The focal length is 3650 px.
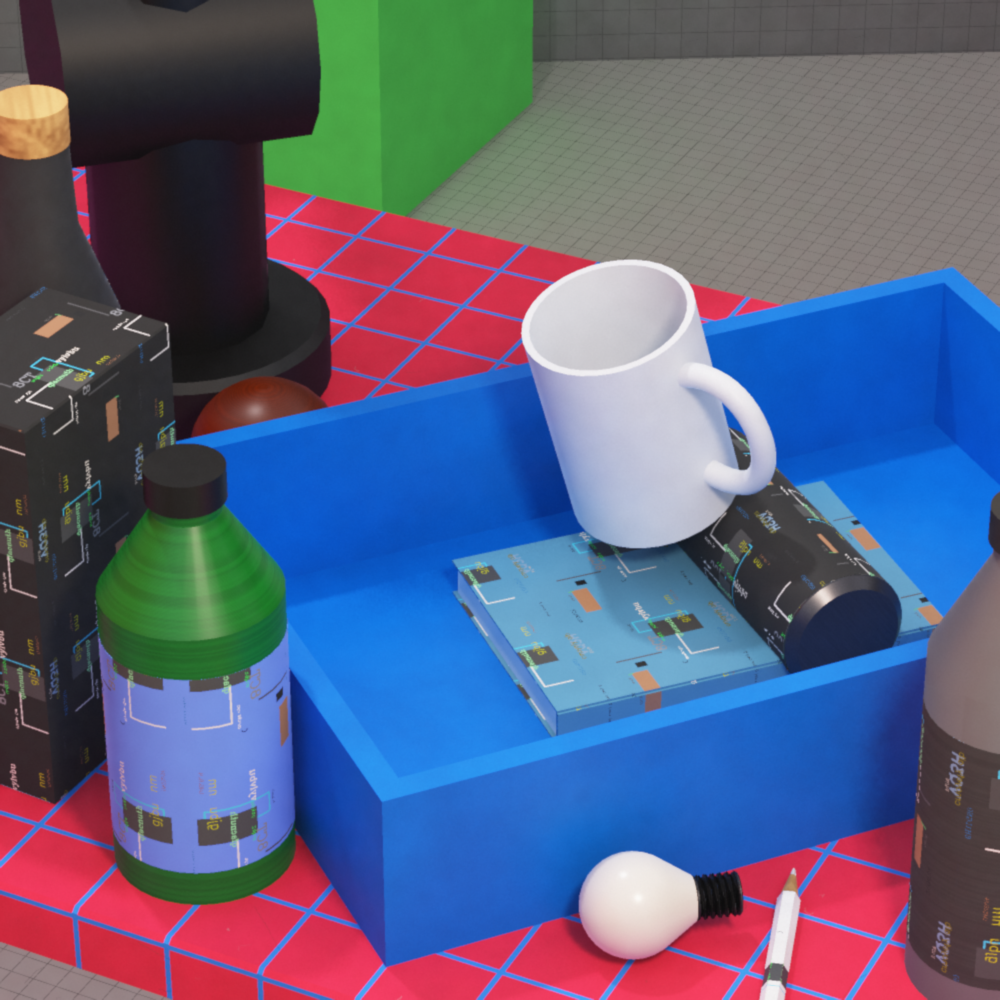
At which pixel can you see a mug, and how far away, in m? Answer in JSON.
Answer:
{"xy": [644, 412], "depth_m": 1.438}

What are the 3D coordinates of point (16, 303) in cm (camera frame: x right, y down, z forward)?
(-18.9, -7.7, 142.6)

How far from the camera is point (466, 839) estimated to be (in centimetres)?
131.1

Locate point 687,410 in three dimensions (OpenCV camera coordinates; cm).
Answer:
(7.4, -3.6, 144.9)

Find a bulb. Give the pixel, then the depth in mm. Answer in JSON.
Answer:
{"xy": [650, 903], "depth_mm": 1306}

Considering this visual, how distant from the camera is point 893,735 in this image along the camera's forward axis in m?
1.373

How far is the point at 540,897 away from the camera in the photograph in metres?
1.340

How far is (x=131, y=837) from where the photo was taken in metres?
1.352

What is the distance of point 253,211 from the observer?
1618 mm

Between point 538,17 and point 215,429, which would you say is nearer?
point 215,429

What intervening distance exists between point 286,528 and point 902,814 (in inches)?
11.60

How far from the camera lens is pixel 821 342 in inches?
62.70

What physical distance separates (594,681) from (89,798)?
0.203 metres

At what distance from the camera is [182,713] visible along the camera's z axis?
4.296 ft

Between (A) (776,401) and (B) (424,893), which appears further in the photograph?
(A) (776,401)

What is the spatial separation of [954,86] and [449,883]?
274.0 cm

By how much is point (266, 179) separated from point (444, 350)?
6.571 feet

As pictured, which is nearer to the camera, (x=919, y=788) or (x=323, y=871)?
(x=919, y=788)

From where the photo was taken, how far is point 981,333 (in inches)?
62.32
